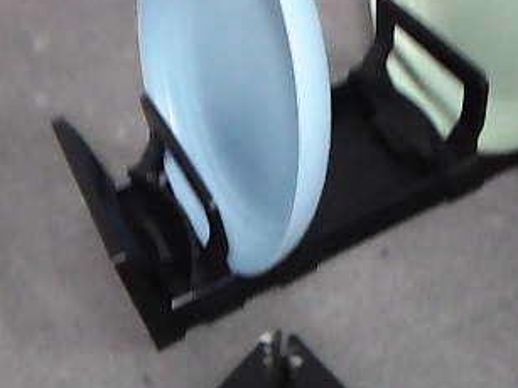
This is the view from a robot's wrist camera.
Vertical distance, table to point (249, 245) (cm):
3.4
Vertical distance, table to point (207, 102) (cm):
5.3
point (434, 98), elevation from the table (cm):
1.5
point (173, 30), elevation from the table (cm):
8.3
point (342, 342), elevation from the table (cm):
0.0
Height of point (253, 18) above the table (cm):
12.2
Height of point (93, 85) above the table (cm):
0.0
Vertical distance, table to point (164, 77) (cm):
5.9
